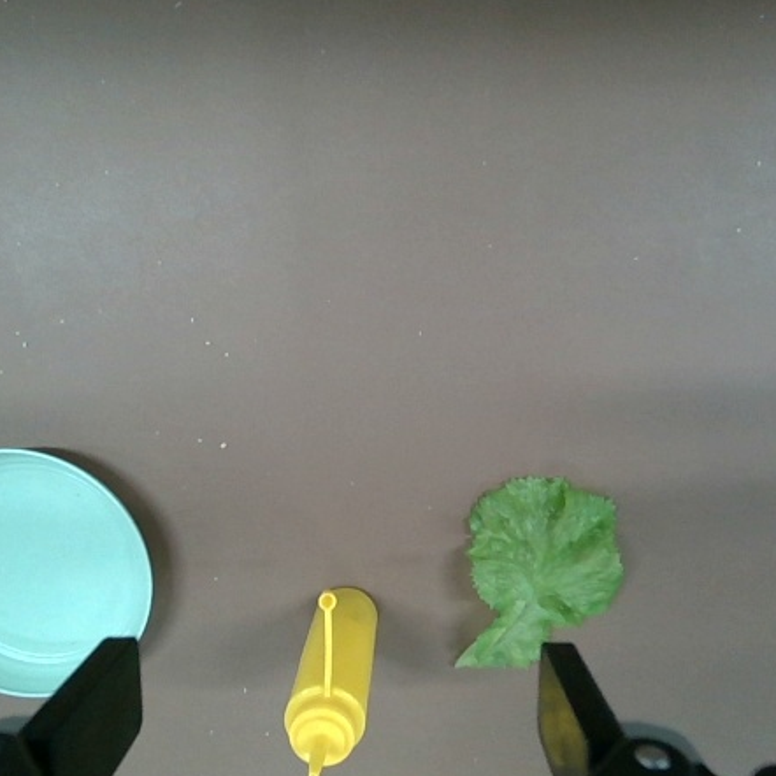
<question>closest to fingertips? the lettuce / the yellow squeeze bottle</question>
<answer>The yellow squeeze bottle.</answer>
